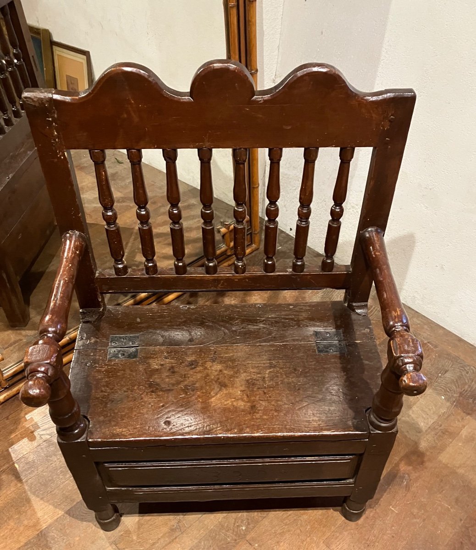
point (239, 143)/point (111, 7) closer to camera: point (239, 143)
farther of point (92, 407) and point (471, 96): point (471, 96)
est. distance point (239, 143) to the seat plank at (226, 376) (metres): 0.51
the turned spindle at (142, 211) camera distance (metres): 1.67
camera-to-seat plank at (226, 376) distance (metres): 1.69
